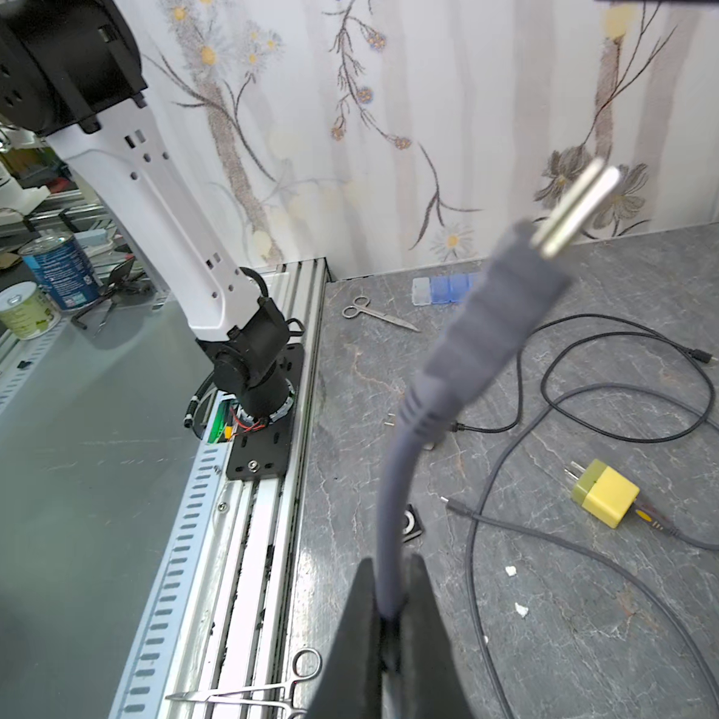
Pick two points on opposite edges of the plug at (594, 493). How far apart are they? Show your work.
Real span: about 4.5 cm
Endpoints: (584, 508), (612, 468)
Span in pixels = sqrt((612 - 584)^2 + (508 - 468)^2) = 49 px
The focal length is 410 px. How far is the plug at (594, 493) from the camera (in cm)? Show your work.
Depth = focal length * real span / span in pixels = 410 * 4.5 / 49 = 37.7 cm
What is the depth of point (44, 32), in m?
0.258
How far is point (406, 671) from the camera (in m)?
0.065
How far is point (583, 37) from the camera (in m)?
0.544
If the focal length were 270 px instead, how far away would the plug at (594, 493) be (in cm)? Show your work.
Depth = focal length * real span / span in pixels = 270 * 4.5 / 49 = 24.8 cm
